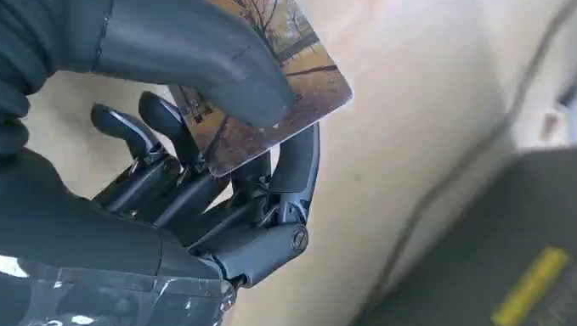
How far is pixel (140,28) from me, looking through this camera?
About 7.5 centimeters
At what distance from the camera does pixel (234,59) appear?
About 7.8 centimeters
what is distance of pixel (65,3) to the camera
About 7.5 centimeters
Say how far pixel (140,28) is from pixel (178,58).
About 1.0 centimeters
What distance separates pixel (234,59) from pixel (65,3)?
About 3.7 centimeters
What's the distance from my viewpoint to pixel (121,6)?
About 7.5 centimeters
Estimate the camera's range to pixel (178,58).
About 7.7 centimeters
